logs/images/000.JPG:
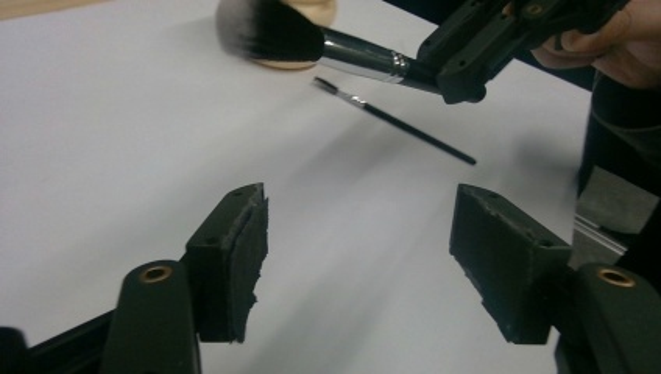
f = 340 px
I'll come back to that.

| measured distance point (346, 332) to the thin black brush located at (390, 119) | 7.8 in. |
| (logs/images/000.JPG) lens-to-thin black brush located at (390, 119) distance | 12.3 in. |
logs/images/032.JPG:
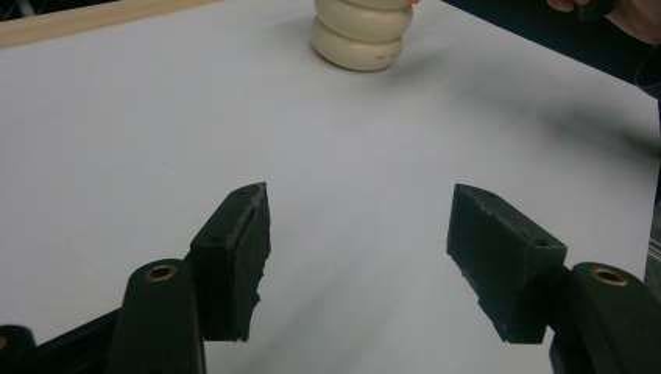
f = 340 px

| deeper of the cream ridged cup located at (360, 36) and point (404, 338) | The cream ridged cup located at (360, 36). |
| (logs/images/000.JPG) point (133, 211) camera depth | 7.8 in. |
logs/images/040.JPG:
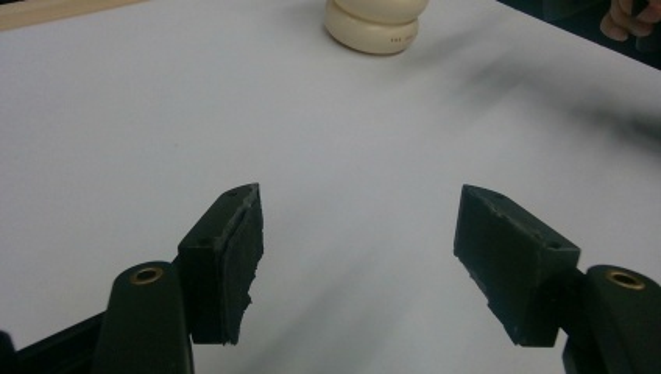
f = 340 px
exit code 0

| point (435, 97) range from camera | 12.4 in. |
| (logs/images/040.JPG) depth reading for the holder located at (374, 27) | 12.6 in. |
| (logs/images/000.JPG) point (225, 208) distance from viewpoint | 3.3 in. |
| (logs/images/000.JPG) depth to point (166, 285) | 2.4 in. |
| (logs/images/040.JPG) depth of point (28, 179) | 7.7 in. |
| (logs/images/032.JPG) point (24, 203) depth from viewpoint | 7.8 in. |
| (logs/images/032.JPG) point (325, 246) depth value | 8.4 in. |
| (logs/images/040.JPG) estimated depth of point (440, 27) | 16.4 in. |
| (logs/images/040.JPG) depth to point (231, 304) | 3.0 in. |
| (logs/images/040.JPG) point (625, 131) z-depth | 13.2 in. |
